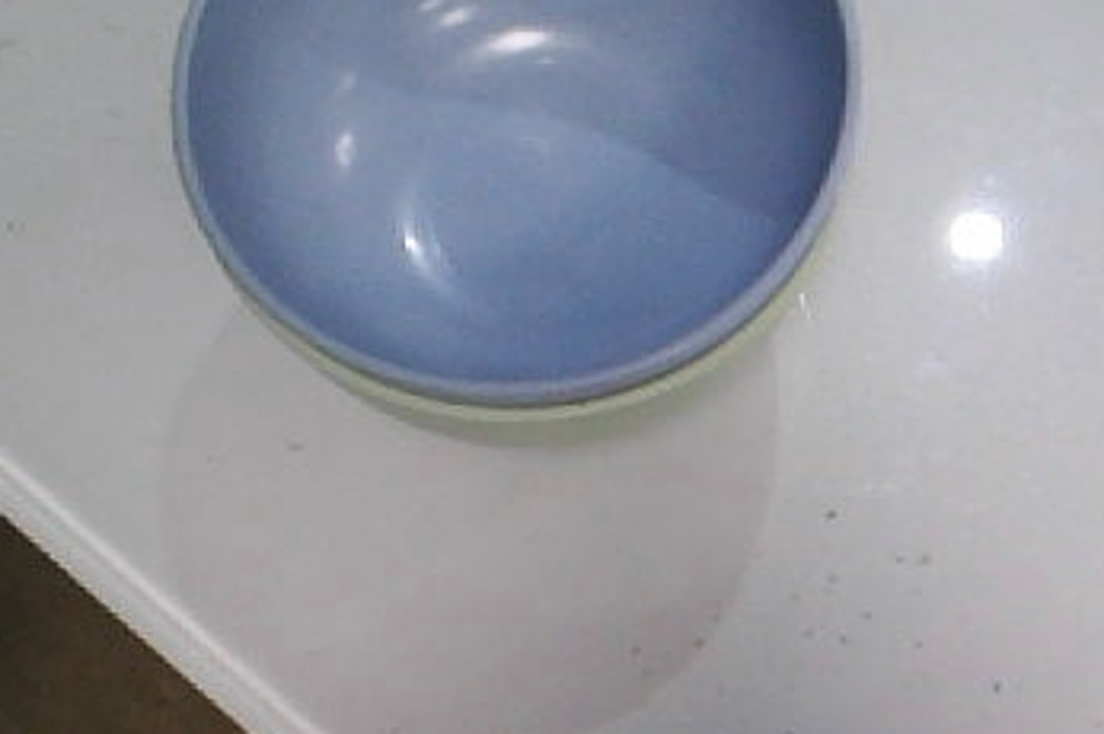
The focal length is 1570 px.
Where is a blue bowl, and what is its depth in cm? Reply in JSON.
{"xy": [521, 71], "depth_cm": 36.7}
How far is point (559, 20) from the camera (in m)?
0.364
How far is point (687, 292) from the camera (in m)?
0.350
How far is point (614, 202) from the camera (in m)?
0.363
